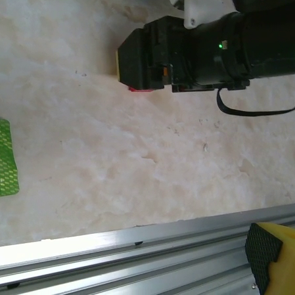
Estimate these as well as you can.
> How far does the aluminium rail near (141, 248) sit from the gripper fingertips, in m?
The gap between the jaw tips and the aluminium rail near (141, 248) is about 0.242m.
